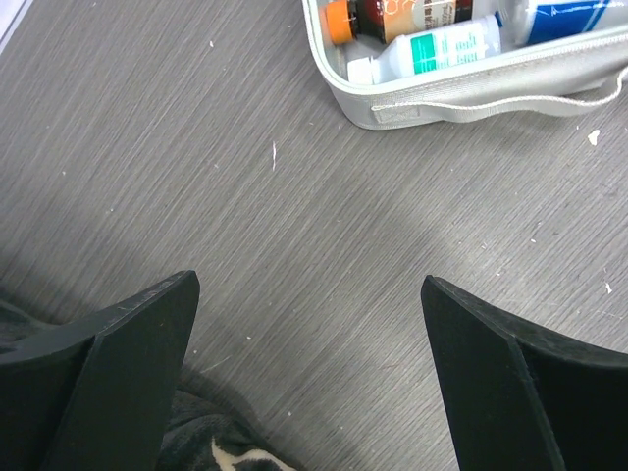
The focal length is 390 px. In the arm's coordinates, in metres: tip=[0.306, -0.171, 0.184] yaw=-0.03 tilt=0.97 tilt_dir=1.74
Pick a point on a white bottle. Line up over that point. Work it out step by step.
White bottle: at (467, 41)
Going straight down, the gripper lands at: (368, 270)
Error right in the picture ≈ 0.072 m
Error up in the picture ≈ 0.147 m
Picture right, in the arm's axes = (cos(yaw), sin(yaw)) = (cos(-0.03), sin(-0.03)) = (1.000, -0.030)
Picture up, in the arm's axes = (-sin(yaw), cos(yaw)) = (0.030, 1.000)
Move = error right * picture right + error up * picture up = 0.072 * (1.000, -0.030) + 0.147 * (0.030, 1.000) = (0.076, 0.145) m
Goal = tip + move = (0.306, -0.171) + (0.076, 0.145) = (0.382, -0.026) m
Length of the move = sqrt(0.076^2 + 0.145^2) = 0.164 m
Lined up before the move (within 0.02 m)? 0.164 >= 0.02, so no
